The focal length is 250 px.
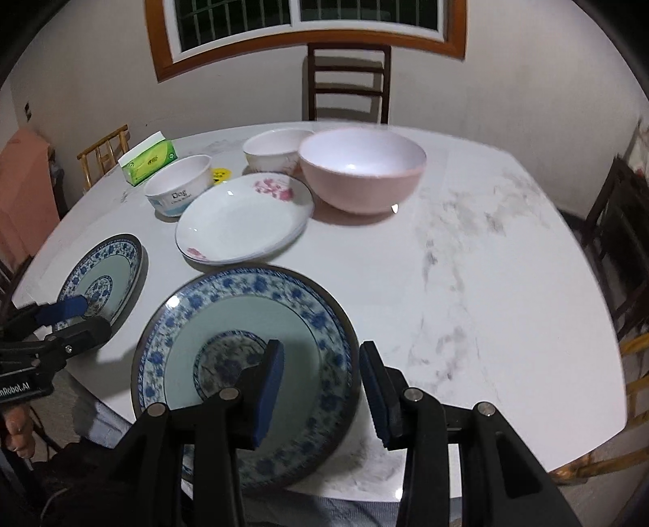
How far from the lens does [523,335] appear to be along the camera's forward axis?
0.187 meters

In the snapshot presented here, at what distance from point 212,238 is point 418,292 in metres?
0.247

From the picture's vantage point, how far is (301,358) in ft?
0.615

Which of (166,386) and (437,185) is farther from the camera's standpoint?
(437,185)

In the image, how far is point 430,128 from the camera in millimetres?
966

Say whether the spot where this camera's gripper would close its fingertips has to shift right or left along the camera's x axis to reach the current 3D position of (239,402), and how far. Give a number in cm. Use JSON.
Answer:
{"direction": "left", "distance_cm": 2.8}

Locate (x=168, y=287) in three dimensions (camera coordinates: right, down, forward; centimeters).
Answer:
(-17.3, 0.8, 24.7)

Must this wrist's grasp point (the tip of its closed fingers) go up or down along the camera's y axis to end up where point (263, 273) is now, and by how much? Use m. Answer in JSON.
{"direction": "up", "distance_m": 0.044}

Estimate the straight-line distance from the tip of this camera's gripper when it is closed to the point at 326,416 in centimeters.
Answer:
6.1

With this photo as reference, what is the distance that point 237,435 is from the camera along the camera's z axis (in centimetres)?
6.2

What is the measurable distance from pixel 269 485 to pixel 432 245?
27.9 cm

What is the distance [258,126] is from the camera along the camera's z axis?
58.1cm

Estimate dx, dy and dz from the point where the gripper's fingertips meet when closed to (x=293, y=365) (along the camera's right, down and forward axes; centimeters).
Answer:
(-2.2, 2.9, 5.6)

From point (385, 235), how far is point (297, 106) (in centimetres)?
107.0

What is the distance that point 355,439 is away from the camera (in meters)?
0.153

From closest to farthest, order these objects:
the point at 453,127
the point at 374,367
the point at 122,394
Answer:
the point at 374,367 → the point at 122,394 → the point at 453,127

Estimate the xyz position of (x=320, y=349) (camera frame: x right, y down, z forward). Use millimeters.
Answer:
(0, 53, 189)

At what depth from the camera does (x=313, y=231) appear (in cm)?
28.6

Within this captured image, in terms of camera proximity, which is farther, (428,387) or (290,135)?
(290,135)

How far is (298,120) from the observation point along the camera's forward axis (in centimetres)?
104.2

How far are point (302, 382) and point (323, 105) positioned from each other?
1.209 meters

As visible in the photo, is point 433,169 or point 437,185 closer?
point 437,185

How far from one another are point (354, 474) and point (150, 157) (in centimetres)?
67.4

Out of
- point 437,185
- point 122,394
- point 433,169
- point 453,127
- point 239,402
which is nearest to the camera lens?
point 239,402

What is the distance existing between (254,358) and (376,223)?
20.6 centimetres

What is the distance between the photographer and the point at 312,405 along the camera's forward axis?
16.3cm

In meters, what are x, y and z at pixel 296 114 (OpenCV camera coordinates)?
(-0.117, -0.810, 1.013)
